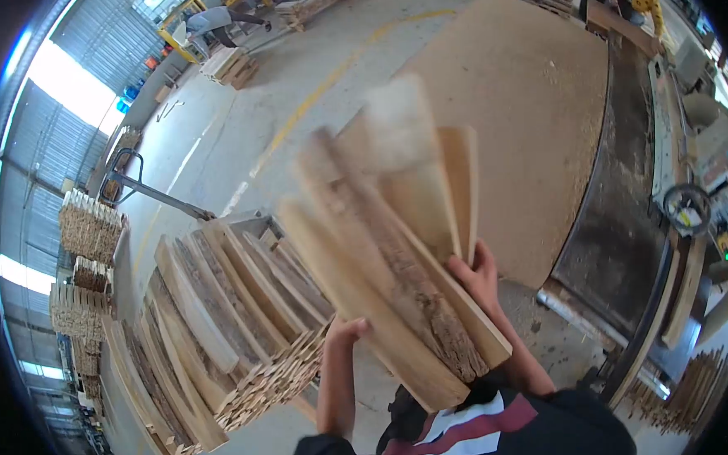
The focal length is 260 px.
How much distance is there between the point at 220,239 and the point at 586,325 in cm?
113.5

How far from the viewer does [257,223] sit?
5.184ft

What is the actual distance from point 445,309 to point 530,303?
1.268 m

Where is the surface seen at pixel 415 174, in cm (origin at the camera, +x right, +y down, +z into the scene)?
(8.4, -8.7, 40.5)

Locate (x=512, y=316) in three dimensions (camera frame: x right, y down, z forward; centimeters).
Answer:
(82.7, 50.8, 118.9)

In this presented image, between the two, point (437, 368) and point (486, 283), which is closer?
point (437, 368)

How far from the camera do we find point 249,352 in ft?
1.564

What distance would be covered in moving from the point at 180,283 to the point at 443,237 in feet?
2.130

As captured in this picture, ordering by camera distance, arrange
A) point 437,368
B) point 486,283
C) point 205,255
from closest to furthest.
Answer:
1. point 437,368
2. point 486,283
3. point 205,255

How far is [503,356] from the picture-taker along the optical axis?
0.292 meters

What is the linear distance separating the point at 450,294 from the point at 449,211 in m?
0.130

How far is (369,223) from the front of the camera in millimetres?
373

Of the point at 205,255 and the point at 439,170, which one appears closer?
the point at 439,170

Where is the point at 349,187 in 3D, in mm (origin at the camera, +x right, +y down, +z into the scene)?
(-23, -62, 393)

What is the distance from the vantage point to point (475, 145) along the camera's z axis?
1.251ft

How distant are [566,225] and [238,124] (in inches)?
111.85

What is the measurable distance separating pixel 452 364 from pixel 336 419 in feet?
0.852

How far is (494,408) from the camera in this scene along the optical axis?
266 mm

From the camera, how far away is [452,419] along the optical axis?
29.4 centimetres

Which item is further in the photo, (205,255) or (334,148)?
(205,255)

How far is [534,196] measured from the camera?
589mm

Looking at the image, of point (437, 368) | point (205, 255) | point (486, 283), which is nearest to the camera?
point (437, 368)

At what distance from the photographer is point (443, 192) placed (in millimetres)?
388
